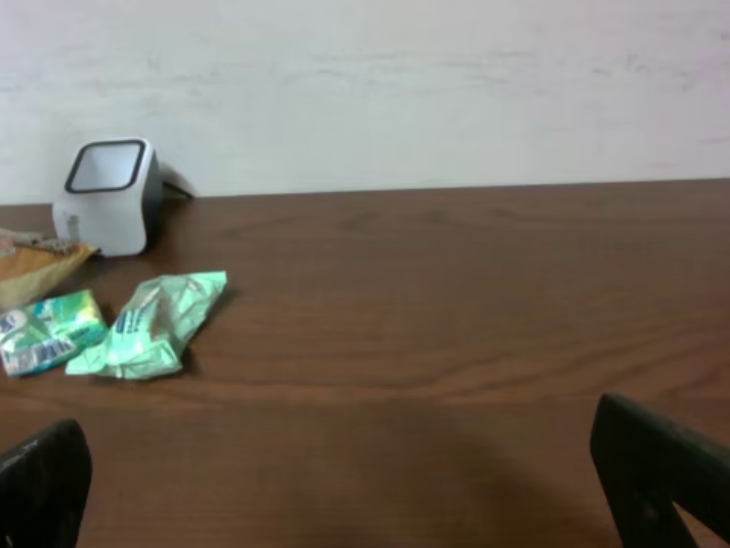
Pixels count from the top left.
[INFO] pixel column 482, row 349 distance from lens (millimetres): 361
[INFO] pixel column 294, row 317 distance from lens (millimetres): 394
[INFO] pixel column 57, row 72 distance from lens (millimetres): 518
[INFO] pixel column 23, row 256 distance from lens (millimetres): 379
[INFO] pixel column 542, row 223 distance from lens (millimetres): 528
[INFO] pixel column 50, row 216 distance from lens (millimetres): 563
